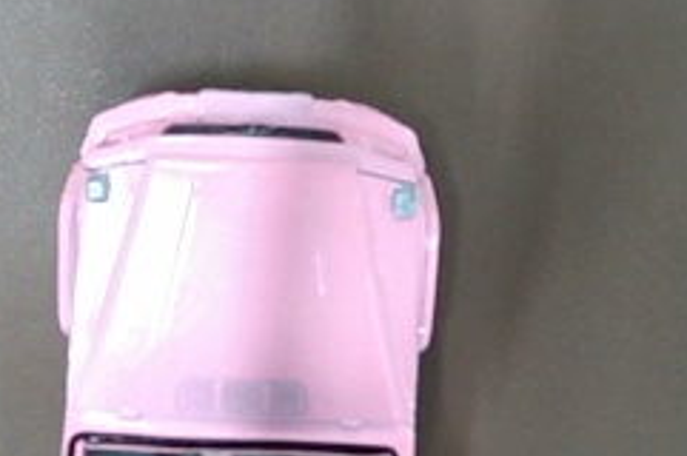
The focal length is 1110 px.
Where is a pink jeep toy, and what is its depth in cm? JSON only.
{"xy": [246, 232], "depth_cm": 13.9}
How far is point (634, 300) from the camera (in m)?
0.177
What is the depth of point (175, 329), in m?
0.139
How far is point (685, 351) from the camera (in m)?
0.179
